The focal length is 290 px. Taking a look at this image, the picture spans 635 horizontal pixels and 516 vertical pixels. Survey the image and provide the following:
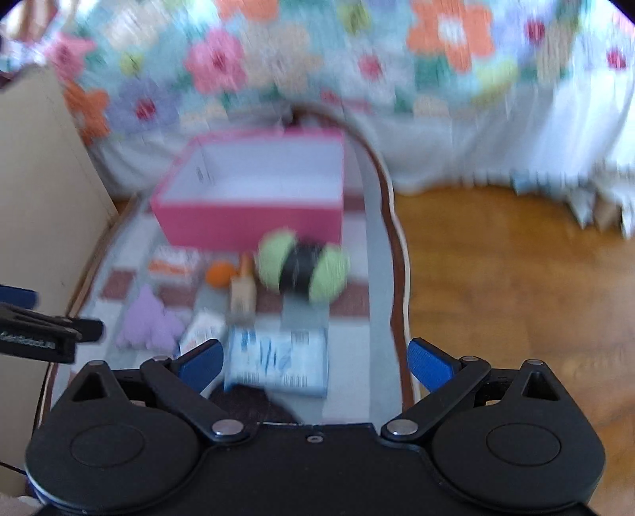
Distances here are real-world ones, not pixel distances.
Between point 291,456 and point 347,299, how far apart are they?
1.217 ft

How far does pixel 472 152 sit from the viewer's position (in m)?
0.490

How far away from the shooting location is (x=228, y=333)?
37.7cm

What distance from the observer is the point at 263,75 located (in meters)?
0.444

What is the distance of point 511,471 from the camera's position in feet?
0.121

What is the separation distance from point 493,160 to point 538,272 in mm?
261

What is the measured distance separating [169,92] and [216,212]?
1.145 feet

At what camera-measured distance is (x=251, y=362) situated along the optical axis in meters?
0.341

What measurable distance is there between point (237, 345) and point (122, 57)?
58.3 cm

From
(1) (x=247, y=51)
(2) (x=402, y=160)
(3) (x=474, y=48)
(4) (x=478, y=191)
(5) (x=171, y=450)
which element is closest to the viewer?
(5) (x=171, y=450)

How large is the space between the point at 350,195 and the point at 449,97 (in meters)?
0.262

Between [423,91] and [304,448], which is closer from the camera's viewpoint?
[304,448]

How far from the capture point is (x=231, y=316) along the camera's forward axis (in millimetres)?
368

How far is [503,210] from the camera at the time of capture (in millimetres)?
538

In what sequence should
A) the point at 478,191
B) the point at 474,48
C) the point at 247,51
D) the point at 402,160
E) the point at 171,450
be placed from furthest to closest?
the point at 478,191, the point at 402,160, the point at 247,51, the point at 474,48, the point at 171,450

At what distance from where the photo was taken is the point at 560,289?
42.2 centimetres

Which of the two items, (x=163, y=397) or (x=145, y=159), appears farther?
(x=145, y=159)

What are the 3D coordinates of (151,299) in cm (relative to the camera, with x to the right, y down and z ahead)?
(-24.1, 3.5, 38.8)

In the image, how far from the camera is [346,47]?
0.367m

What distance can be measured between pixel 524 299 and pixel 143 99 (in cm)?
81.6

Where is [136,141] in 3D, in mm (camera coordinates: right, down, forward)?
(-381, -286, 503)

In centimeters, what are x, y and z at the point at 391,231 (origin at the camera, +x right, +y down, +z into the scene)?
(13.2, -7.5, 49.2)

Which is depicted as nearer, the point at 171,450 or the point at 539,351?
the point at 171,450
